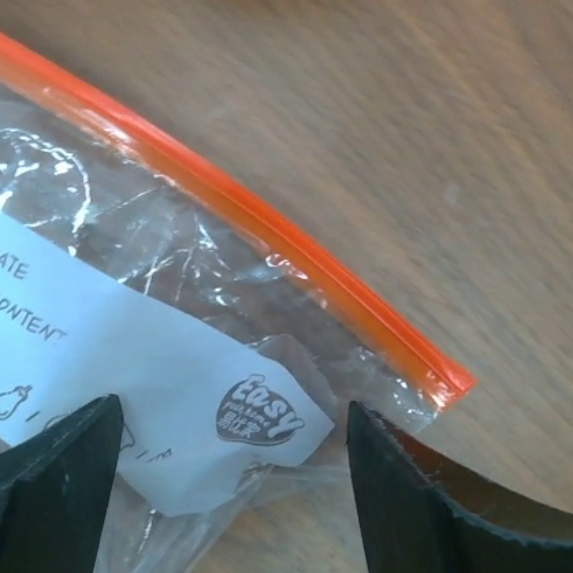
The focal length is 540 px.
* **the bag located at [89, 309] left-right relation to gripper:** left
